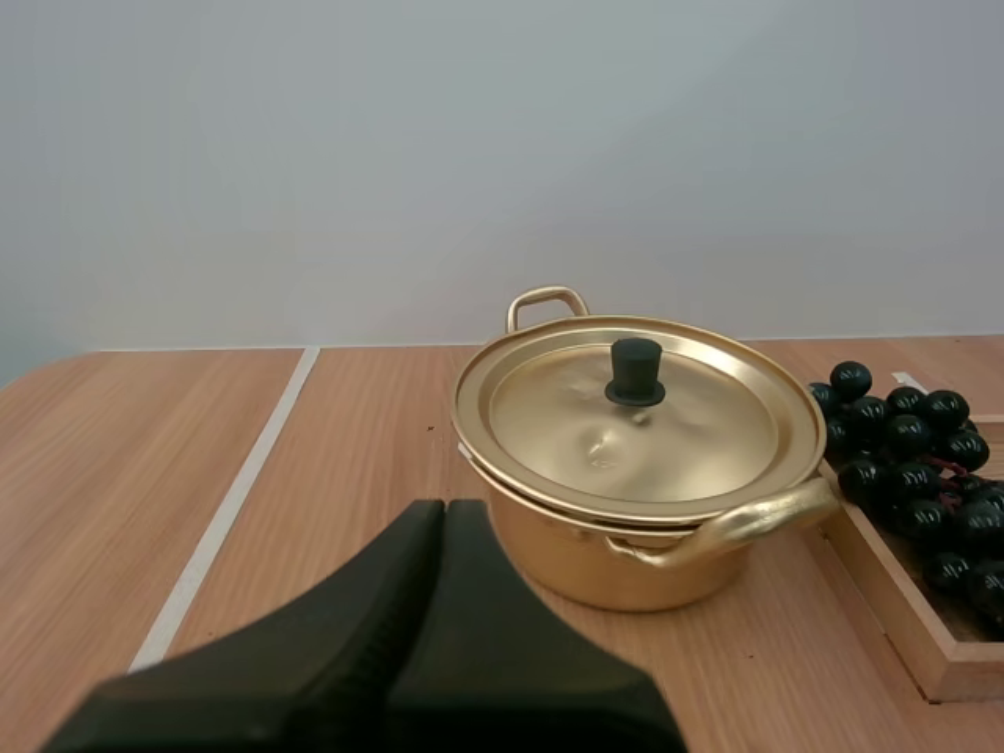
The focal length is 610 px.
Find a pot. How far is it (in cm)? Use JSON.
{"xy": [639, 447], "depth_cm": 25.9}
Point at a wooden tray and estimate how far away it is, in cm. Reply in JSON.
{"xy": [935, 634], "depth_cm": 23.4}
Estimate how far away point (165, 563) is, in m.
0.303
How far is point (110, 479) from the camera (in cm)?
36.1
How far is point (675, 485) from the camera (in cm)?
24.1
